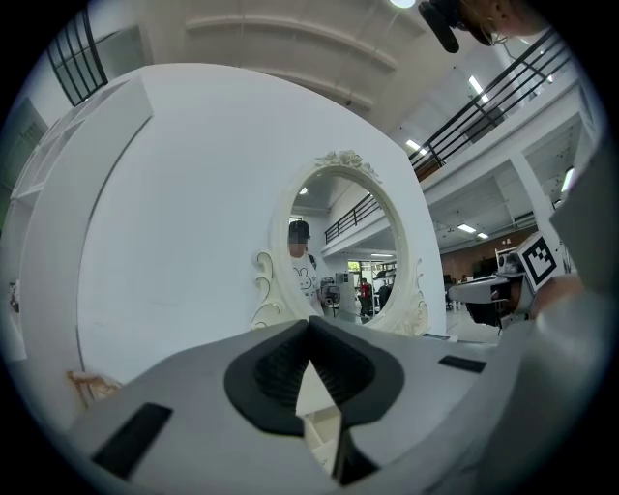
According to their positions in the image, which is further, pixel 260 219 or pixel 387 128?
pixel 387 128

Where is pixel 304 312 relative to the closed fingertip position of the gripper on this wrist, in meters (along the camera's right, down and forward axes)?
(-0.018, 0.113, 0.229)

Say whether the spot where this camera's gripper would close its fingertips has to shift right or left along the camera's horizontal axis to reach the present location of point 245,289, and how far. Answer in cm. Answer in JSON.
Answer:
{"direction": "left", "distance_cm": 16.7}

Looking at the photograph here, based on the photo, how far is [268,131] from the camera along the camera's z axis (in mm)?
498

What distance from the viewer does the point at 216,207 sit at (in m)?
0.371

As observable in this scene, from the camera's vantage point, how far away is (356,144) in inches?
25.65

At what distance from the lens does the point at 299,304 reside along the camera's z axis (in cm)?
34.2

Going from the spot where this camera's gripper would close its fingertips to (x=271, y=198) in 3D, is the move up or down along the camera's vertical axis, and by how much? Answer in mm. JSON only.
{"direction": "up", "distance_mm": 195}

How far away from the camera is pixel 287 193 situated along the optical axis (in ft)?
1.359

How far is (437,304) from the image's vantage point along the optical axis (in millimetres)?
554

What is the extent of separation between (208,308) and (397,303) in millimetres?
578

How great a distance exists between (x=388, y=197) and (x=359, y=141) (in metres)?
0.393

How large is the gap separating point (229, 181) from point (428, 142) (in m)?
3.828

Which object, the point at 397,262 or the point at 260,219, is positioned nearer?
the point at 260,219

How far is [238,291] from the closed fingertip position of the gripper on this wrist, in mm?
298

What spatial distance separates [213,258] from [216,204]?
15.8 centimetres

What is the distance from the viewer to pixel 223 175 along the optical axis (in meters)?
0.401

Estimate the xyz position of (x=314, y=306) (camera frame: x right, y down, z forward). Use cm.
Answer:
(1.7, 16.6, 37.3)

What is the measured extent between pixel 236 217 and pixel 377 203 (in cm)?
53.6

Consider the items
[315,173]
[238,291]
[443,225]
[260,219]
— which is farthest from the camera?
[443,225]

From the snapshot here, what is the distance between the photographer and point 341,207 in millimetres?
504

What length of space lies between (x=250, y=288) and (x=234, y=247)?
0.116 metres

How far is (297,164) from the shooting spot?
0.485 m

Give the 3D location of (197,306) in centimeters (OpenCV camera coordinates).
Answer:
(-27.7, 15.5, 29.8)

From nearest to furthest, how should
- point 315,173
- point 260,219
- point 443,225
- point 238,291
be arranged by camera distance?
point 238,291 < point 260,219 < point 315,173 < point 443,225

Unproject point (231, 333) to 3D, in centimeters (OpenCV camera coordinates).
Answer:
(-18.9, 21.7, 30.4)

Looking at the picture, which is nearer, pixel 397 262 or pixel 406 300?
pixel 406 300
